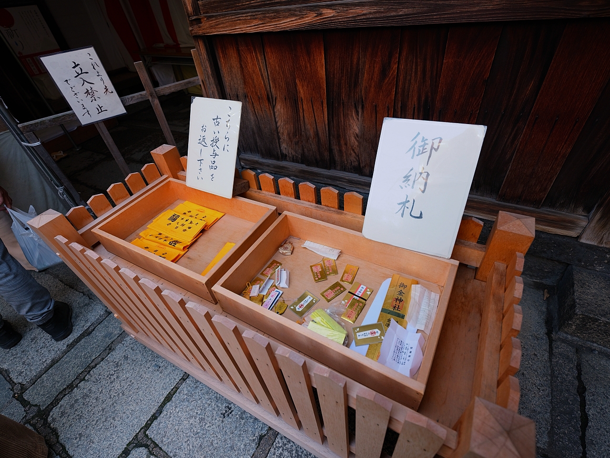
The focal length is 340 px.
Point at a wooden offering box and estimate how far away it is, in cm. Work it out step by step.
Position in the image: (368, 274)
Edge pixels: (241, 257), (437, 336)
Size in pixels = sqrt((437 - 241)**2 + (336 - 257)**2) = 211 px
True size ~ 54.2 cm
Depth = focal length * true size / size in pixels = 340 * 54.2 / 211 = 87.3 cm
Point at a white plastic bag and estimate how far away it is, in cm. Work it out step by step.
Position in the image: (32, 240)
Edge pixels: (13, 209), (47, 267)
Size in pixels = sqrt((47 - 13)**2 + (267 - 209)**2) = 67 px
True size ~ 31.5 cm
Depth = focal length * true size / size in pixels = 340 * 31.5 / 67 = 159.9 cm
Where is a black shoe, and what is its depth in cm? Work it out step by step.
Position in the image: (59, 322)
Edge pixels: (53, 339), (65, 303)
Size in pixels = sqrt((65 - 53)**2 + (339 - 303)**2) = 38 px
True size ~ 15.9 cm
Depth = focal length * true size / size in pixels = 340 * 15.9 / 38 = 142.3 cm
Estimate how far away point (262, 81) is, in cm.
131.8
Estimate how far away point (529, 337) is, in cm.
124.7
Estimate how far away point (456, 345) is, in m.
0.782
